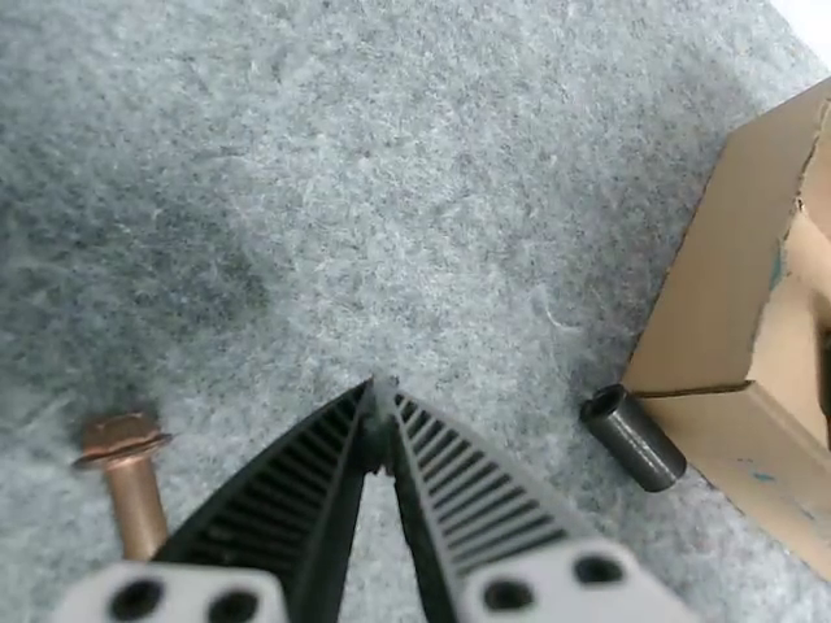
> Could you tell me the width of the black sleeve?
Approximately 1.7 centimetres.
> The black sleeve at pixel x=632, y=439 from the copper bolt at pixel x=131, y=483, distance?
Close to 14.5 centimetres.
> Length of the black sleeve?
3.7 centimetres.
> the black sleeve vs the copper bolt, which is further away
The farther one is the black sleeve.
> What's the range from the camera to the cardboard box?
Around 18.6 centimetres.
